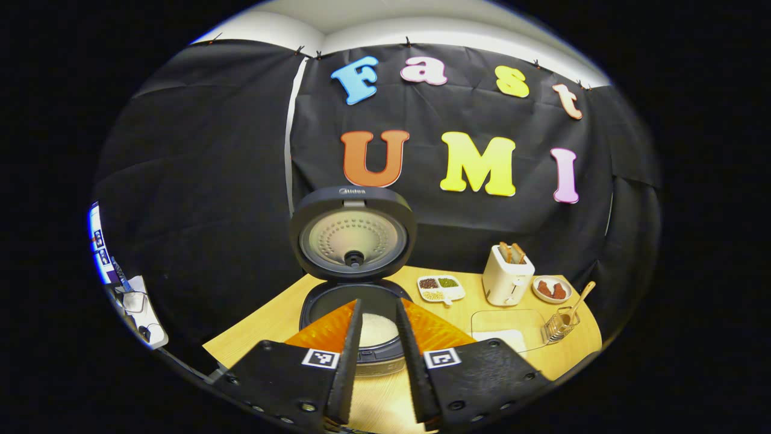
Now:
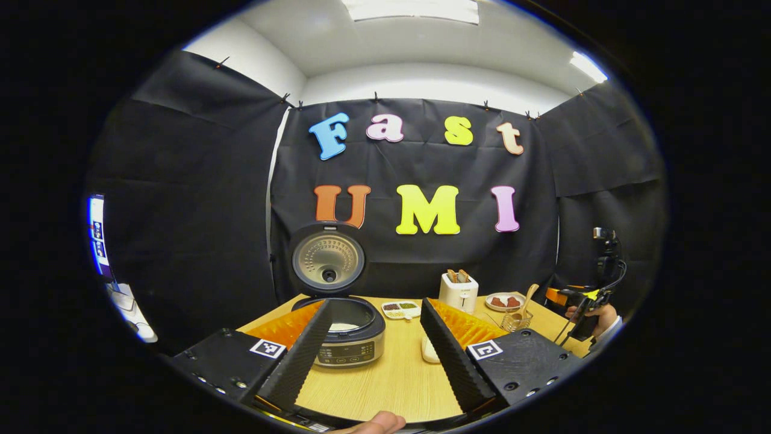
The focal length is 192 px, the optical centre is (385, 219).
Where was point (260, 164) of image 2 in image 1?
[275, 116]
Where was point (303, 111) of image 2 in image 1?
[323, 59]
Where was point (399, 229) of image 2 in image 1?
[443, 184]
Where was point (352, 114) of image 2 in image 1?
[381, 58]
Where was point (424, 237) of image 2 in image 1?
[473, 196]
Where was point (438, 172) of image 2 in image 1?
[491, 121]
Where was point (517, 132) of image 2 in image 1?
[573, 97]
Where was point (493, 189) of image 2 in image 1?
[553, 150]
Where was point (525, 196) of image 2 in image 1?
[586, 166]
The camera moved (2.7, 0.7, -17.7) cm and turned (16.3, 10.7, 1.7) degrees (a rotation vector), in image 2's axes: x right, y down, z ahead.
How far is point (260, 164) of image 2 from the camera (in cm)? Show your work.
In image 1: (275, 116)
Lens distortion: too large to triangulate
Depth by eye ≈ 93.3 cm
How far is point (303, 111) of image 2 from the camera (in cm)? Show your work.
In image 1: (323, 59)
Lens distortion: too large to triangulate
Depth by eye ≈ 109.9 cm
